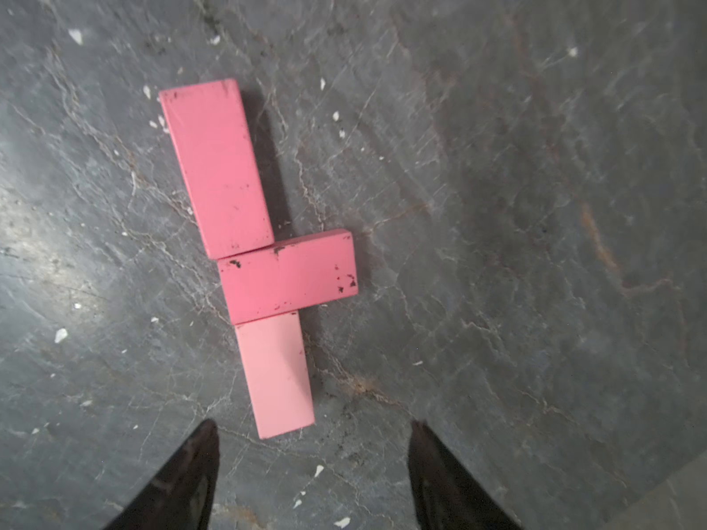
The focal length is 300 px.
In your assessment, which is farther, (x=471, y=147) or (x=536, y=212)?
(x=536, y=212)

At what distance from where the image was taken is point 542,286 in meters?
0.199

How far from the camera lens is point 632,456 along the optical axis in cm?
28.1

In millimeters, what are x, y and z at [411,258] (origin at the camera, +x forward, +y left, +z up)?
(163, -30, 3)

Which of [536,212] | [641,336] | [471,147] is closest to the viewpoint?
[471,147]

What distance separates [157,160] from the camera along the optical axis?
0.112m

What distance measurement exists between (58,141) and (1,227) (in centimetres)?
3.9

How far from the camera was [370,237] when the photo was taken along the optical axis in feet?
0.499

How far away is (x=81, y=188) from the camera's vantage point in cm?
10.5

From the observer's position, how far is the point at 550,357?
0.217 m

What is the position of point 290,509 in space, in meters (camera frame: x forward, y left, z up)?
(0.176, 0.039, -0.138)

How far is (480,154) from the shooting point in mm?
162

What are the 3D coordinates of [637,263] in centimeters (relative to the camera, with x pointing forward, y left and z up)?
(22.3, -18.7, 0.1)

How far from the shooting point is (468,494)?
0.068 m

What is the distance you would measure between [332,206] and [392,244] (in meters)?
0.037

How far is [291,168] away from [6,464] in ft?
0.594

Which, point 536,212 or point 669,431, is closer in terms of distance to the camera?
point 536,212

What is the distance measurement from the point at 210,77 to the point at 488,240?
15.8 centimetres

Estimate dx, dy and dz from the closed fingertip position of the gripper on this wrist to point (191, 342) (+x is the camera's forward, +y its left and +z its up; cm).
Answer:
(3.9, 6.6, 1.6)

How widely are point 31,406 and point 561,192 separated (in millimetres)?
287

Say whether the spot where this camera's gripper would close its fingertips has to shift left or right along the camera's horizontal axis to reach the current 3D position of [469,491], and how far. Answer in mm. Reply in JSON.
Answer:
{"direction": "right", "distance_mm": 36}

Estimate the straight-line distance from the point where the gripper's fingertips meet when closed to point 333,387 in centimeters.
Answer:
7.2

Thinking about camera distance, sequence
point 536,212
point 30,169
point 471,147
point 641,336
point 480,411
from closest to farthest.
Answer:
point 30,169
point 471,147
point 536,212
point 480,411
point 641,336

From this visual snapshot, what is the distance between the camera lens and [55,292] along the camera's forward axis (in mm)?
109

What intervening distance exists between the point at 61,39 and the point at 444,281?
0.192 meters

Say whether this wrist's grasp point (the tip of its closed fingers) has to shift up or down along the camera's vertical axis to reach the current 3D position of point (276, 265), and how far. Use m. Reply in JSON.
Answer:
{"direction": "up", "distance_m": 0.051}

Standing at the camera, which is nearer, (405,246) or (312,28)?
(312,28)
